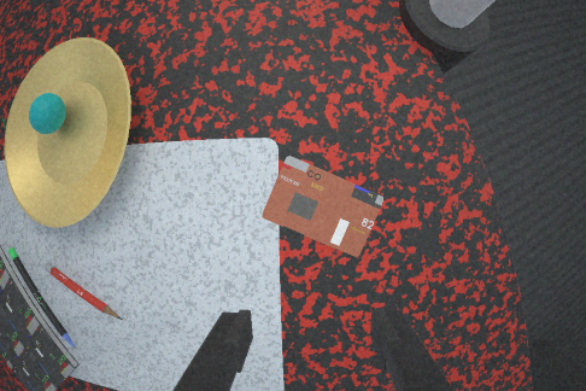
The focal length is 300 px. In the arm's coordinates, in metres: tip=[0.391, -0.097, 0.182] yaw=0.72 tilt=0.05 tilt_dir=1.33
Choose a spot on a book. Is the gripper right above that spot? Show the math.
Book: pixel (29, 339)
Spot straight below the gripper: (305, 260)
Offset right in the picture ≈ -0.336 m
Offset up in the picture ≈ -0.113 m
Picture right, in the arm's axes = (cos(yaw), sin(yaw)) = (cos(0.72), sin(0.72)) = (0.752, 0.659)
Picture up, in the arm's axes = (-sin(yaw), cos(yaw)) = (-0.659, 0.752)
Move = offset right × picture right + offset up × picture up = -0.336 × (0.752, 0.659) + (-0.113) × (-0.659, 0.752) = (-0.178, -0.306) m
Goal = tip + move = (0.391, -0.097) + (-0.178, -0.306) = (0.213, -0.403) m
Distance to move = √((-0.178)² + (-0.306)²) = 0.354 m
Lined up (within 0.02 m)? 0.354 ≥ 0.02, so no
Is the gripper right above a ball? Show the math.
Ball: pixel (47, 114)
Spot straight below the gripper: (305, 260)
Offset right in the picture ≈ -0.230 m
Offset up in the picture ≈ 0.132 m
Picture right, in the arm's axes = (cos(yaw), sin(yaw)) = (cos(0.72), sin(0.72)) = (0.752, 0.659)
Picture up, in the arm's axes = (-sin(yaw), cos(yaw)) = (-0.659, 0.752)
Move = offset right × picture right + offset up × picture up = -0.230 × (0.752, 0.659) + 0.132 × (-0.659, 0.752) = (-0.260, -0.052) m
Goal = tip + move = (0.391, -0.097) + (-0.260, -0.052) = (0.131, -0.149) m
Distance to move = √((-0.260)² + (-0.052)²) = 0.265 m
Lined up (within 0.02 m)? 0.265 ≥ 0.02, so no
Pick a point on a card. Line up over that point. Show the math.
Card: pixel (322, 206)
Spot straight below the gripper: (305, 260)
Offset right in the picture ≈ 0.015 m
Offset up in the picture ≈ 0.044 m
Picture right, in the arm's axes = (cos(yaw), sin(yaw)) = (cos(0.72), sin(0.72)) = (0.752, 0.659)
Picture up, in the arm's axes = (-sin(yaw), cos(yaw)) = (-0.659, 0.752)
Move = offset right × picture right + offset up × picture up = 0.015 × (0.752, 0.659) + 0.044 × (-0.659, 0.752) = (-0.018, 0.043) m
Goal = tip + move = (0.391, -0.097) + (-0.018, 0.043) = (0.373, -0.054) m
Distance to move = √((-0.018)² + 0.043²) = 0.047 m
Lined up already (within 0.02 m)? 0.047 ≥ 0.02, so no
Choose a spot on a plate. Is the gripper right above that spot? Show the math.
Plate: pixel (83, 139)
Spot straight below the gripper: (305, 260)
Offset right in the picture ≈ -0.208 m
Offset up in the picture ≈ 0.110 m
Picture right, in the arm's axes = (cos(yaw), sin(yaw)) = (cos(0.72), sin(0.72)) = (0.752, 0.659)
Picture up, in the arm's axes = (-sin(yaw), cos(yaw)) = (-0.659, 0.752)
Move = offset right × picture right + offset up × picture up = -0.208 × (0.752, 0.659) + 0.110 × (-0.659, 0.752) = (-0.229, -0.054) m
Goal = tip + move = (0.391, -0.097) + (-0.229, -0.054) = (0.162, -0.151) m
Distance to move = √((-0.229)² + (-0.054)²) = 0.235 m
Lined up (within 0.02 m)? 0.235 ≥ 0.02, so no
